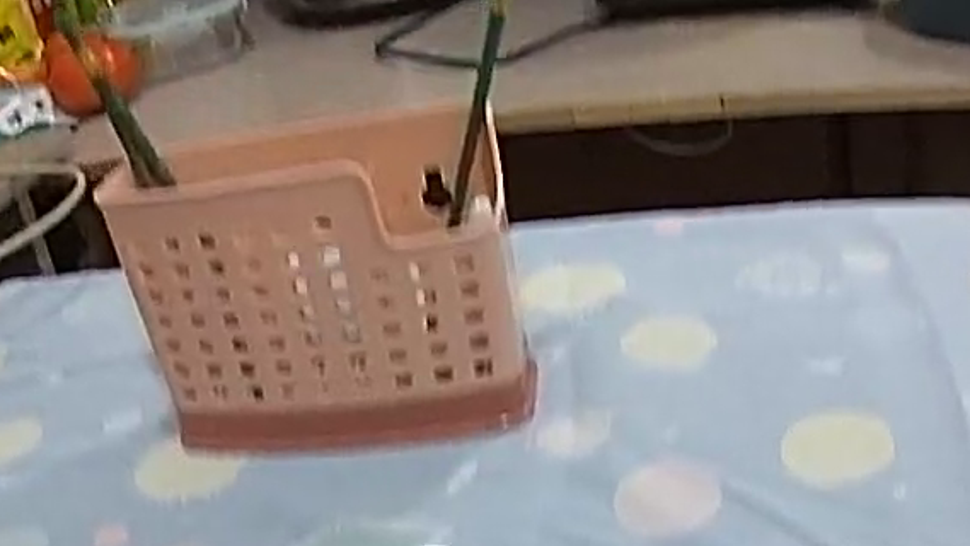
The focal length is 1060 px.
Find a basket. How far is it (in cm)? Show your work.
Position in the image: (307, 304)
Endpoints: (143, 321), (508, 258)
Apparent span = √((508 - 143)² + (321 - 258)²) = 370 px
Physical span ≈ 18.1 cm
Depth = focal length × physical span / apparent span = 1060 × 18.1 / 370 = 51.9 cm
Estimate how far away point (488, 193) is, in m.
0.499
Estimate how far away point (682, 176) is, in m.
0.905
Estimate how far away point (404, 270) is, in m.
0.471
